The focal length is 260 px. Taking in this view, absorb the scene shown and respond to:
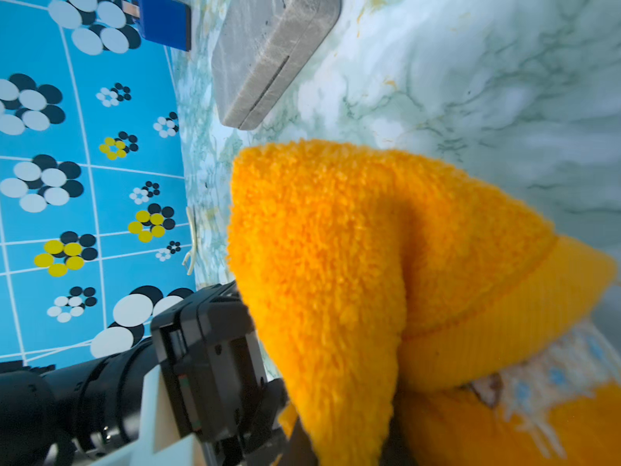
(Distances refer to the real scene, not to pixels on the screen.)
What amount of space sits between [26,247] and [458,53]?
0.807 meters

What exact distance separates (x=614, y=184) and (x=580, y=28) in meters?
0.048

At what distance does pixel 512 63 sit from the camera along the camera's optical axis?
89 millimetres

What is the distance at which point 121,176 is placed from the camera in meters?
0.651

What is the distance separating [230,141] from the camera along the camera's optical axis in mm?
346

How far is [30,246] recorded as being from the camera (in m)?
0.593

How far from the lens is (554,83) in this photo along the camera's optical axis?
0.263ft

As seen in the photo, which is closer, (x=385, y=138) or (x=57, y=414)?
(x=385, y=138)

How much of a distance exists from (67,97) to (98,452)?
0.688 m

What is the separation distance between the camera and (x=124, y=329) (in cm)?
69.2

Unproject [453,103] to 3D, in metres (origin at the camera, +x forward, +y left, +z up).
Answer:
(0.108, -0.063, 0.053)

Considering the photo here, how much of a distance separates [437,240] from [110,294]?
2.624 feet

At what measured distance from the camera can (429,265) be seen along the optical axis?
59mm

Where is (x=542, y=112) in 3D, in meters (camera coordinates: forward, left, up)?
(0.084, -0.082, 0.040)

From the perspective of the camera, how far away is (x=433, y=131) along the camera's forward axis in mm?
116

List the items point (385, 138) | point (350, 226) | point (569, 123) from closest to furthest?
point (350, 226), point (569, 123), point (385, 138)

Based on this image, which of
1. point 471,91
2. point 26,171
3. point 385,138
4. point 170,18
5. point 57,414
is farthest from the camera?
point 26,171

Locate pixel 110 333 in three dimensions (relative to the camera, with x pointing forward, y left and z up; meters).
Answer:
(0.677, 0.475, -0.224)

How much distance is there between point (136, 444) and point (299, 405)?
83 mm

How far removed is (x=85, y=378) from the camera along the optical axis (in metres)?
0.175

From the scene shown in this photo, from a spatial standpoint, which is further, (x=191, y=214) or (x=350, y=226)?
(x=191, y=214)

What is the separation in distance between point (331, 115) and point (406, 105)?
5.9 centimetres

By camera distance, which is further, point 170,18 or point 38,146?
point 38,146
